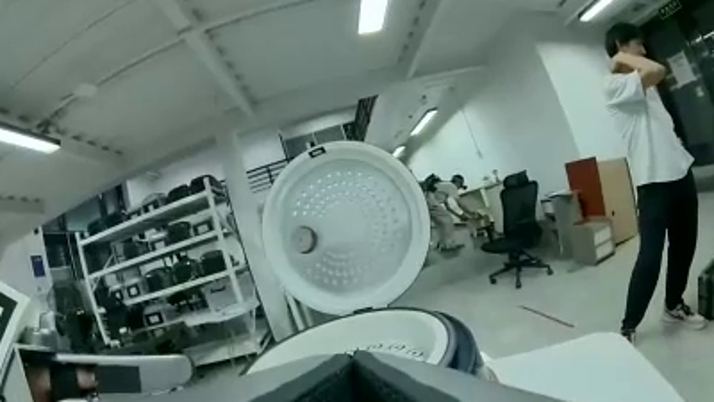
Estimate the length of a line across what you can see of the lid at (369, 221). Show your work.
Real size ≈ 26.5 cm
Edge pixels: (265, 243), (428, 210)
Size in pixels = √((428 - 265)² + (243 - 210)²) = 166 px
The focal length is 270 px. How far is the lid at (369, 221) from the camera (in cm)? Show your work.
Distance = focal length · real size / size in pixels = 270 · 26.5 / 166 = 43.1 cm
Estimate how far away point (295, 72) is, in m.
2.80
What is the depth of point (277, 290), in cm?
303.1
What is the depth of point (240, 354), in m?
2.44
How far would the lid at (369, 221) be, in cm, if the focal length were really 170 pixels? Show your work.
Distance = focal length · real size / size in pixels = 170 · 26.5 / 166 = 27.1 cm
